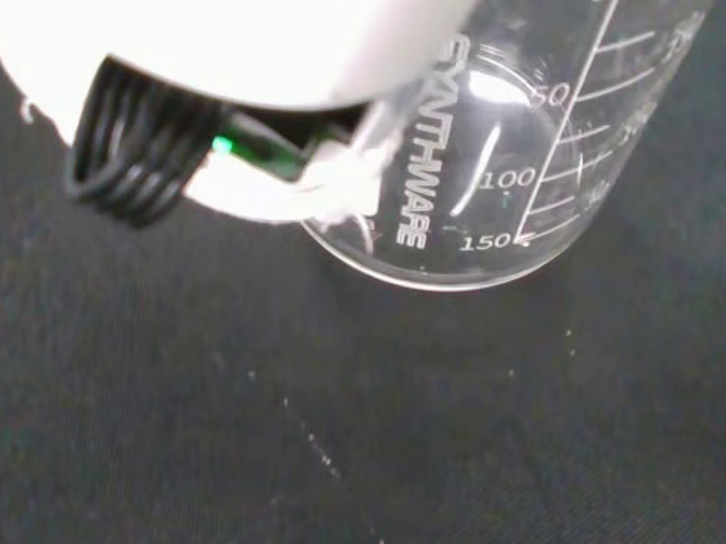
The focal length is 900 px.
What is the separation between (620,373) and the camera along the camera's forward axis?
6.40 inches

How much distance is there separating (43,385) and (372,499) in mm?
59

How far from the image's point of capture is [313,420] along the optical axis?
15.2 cm

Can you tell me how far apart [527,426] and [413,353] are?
24 millimetres

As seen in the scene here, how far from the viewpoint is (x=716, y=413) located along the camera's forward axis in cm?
15.9

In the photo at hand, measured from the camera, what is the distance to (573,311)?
170mm

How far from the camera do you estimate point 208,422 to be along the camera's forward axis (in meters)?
0.151

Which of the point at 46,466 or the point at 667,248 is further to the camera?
the point at 667,248

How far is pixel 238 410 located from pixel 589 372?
0.206 feet

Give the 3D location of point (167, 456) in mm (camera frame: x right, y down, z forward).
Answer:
(-32, 30, 147)

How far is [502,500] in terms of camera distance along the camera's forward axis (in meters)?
0.146

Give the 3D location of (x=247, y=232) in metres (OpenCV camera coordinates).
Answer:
(-0.023, -0.008, 0.176)

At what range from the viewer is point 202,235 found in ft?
0.572

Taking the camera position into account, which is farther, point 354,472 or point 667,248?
point 667,248

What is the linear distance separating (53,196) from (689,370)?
4.93 inches

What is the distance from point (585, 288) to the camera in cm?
17.4

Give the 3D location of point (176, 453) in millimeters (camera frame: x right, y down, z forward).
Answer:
(-31, 30, 147)

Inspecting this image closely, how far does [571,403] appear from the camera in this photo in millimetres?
158

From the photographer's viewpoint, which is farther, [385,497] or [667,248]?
[667,248]

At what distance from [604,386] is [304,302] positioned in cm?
5.6
